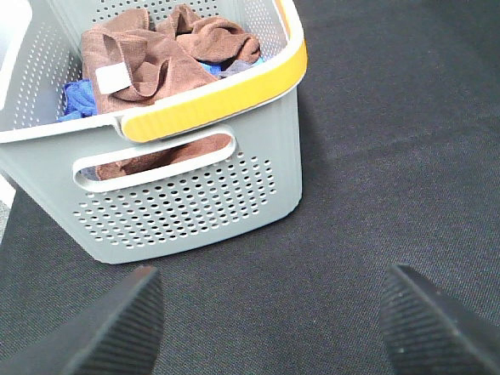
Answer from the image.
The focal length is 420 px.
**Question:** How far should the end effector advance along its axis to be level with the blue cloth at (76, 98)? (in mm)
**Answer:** 391 millimeters

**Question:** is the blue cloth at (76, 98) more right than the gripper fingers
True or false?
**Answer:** False

